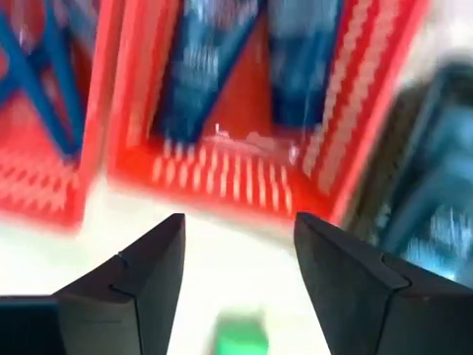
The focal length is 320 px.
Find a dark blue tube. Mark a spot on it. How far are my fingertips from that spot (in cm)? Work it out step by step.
Where the fingertips would meet: at (247, 230), depth ~ 10.9 cm
Dark blue tube: at (216, 21), depth ~ 16.8 cm
Ahead = object depth - fingertip depth = 16.8 - 10.9 = 5.9 cm
Right of the fingertips ~ -1.0 cm
Down from the fingertips ~ -10.0 cm
Total distance = sqrt(ahead**2 + right**2 + down**2) = sqrt(5.9**2 + (-1.0)**2 + (-10.0)**2) = 11.7 cm
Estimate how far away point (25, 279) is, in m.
0.25
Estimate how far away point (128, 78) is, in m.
0.14
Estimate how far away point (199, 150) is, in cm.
19.7
